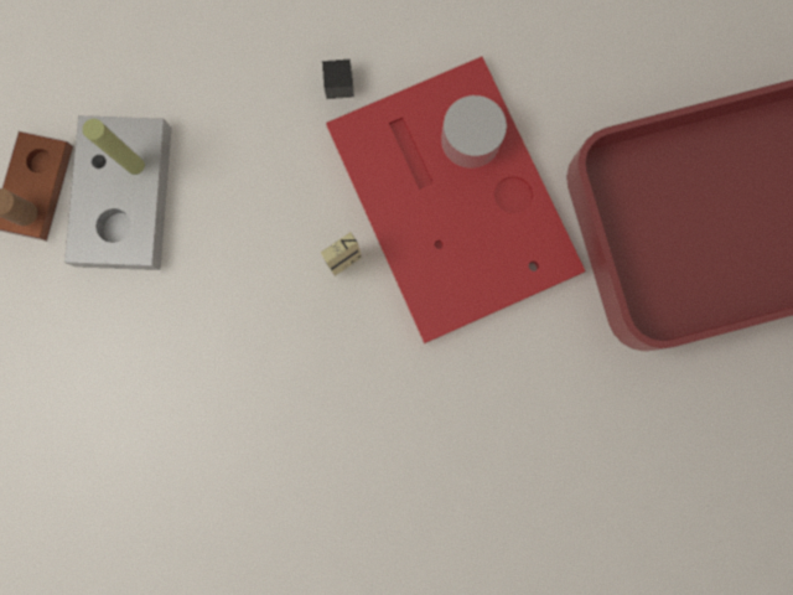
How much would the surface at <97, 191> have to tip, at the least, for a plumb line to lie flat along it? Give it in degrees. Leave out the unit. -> 90
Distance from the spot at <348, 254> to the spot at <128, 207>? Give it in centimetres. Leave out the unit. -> 15
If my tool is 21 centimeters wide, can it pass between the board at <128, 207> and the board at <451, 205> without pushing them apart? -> No
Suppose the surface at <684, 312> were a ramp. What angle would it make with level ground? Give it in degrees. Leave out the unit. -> 0
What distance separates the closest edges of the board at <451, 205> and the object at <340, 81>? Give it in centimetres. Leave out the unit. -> 1
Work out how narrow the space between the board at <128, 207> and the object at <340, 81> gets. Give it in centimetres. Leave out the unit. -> 10
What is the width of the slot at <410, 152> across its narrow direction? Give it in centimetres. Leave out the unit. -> 1
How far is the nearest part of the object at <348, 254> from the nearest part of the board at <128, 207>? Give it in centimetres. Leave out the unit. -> 11
